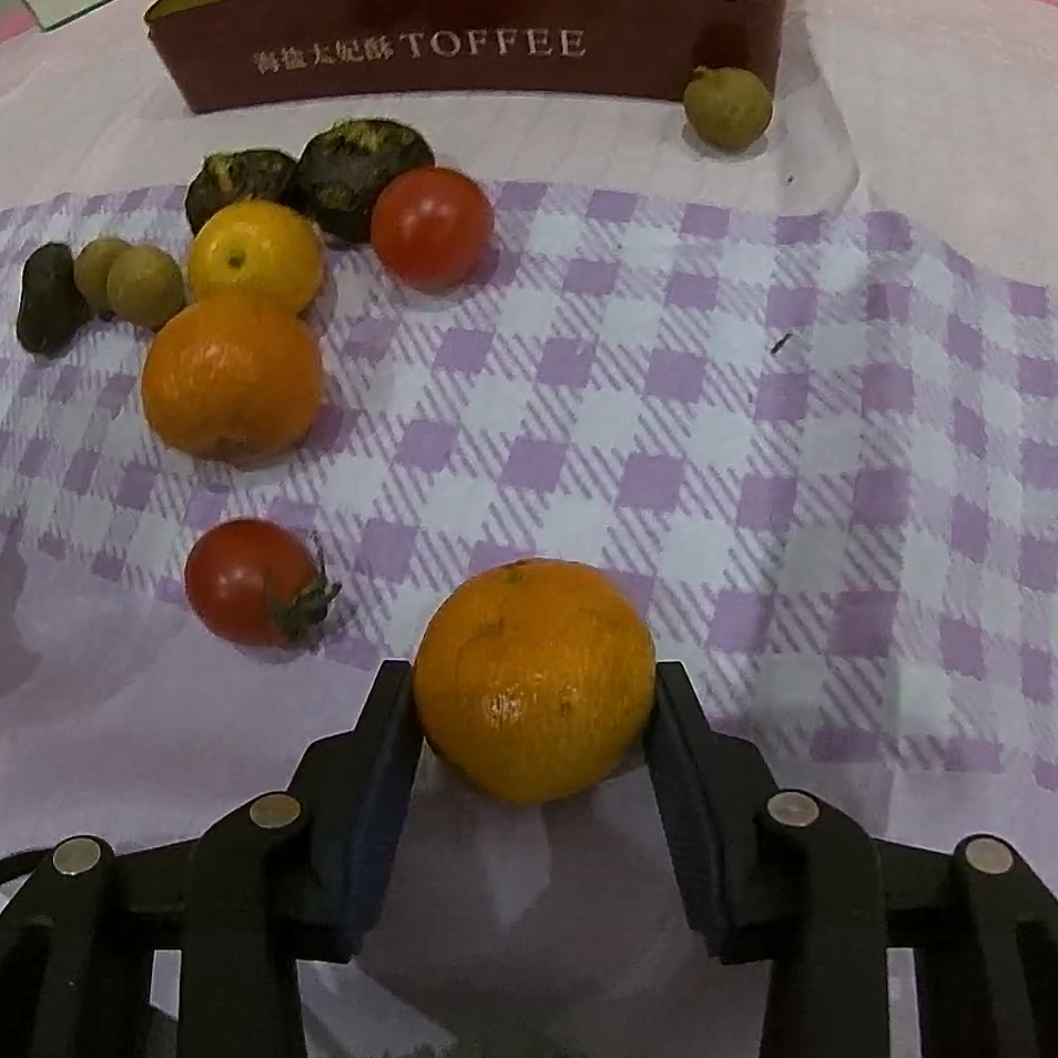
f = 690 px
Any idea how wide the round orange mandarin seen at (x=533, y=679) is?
38 millimetres
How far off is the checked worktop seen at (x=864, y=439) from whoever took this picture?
133 millimetres
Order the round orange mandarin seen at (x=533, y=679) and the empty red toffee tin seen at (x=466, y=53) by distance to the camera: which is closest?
the round orange mandarin
